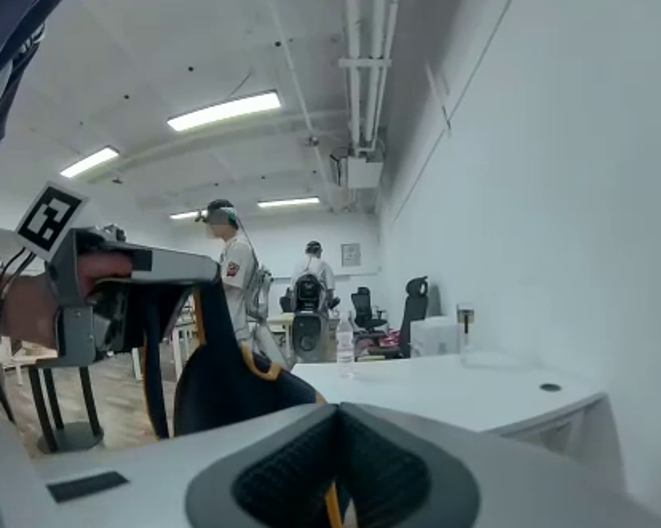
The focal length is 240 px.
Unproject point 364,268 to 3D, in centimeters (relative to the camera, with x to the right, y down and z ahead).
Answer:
(72.6, 9.7, 506.2)

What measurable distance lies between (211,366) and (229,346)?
2.5 cm

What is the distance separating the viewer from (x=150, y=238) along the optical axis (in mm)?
5010

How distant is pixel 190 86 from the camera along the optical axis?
2.411 meters

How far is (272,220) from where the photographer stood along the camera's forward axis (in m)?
5.313

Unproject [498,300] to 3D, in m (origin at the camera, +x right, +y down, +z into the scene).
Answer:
(0.780, 0.160, 0.968)

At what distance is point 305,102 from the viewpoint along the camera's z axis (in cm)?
292.1

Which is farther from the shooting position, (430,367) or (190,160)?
(190,160)

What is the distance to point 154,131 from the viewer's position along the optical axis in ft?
9.888

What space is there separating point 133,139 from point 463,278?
4.787 metres

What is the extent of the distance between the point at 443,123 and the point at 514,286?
4.012 feet

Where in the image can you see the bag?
[237, 382]

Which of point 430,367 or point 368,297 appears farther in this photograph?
point 368,297

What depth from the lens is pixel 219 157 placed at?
148.76 inches

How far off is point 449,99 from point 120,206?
20.028 feet

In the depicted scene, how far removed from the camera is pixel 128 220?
4.501 metres

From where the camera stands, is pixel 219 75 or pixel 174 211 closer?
pixel 219 75

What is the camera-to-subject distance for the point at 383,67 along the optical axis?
1.569 metres
